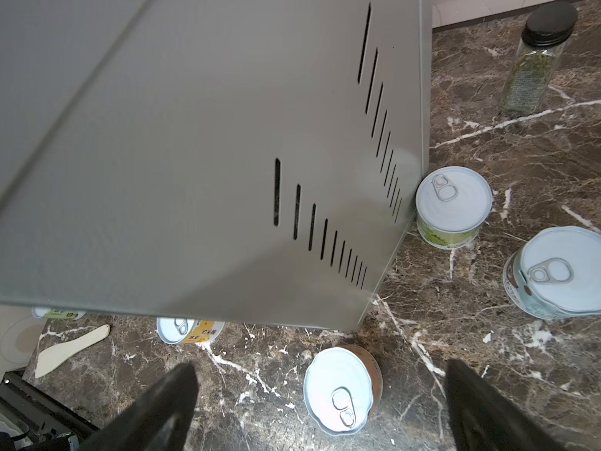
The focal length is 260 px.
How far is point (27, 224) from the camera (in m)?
0.051
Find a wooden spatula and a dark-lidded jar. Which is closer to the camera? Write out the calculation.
Wooden spatula: pixel (70, 351), depth ≈ 51.5 cm
Dark-lidded jar: pixel (541, 52), depth ≈ 27.2 cm
Depths: 27.2 < 51.5
Closer to the camera: dark-lidded jar
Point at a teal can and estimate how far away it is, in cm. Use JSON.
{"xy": [568, 271], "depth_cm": 22.8}
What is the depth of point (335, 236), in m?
0.174
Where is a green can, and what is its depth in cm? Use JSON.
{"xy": [452, 207], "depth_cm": 28.2}
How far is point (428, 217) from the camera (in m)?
0.286
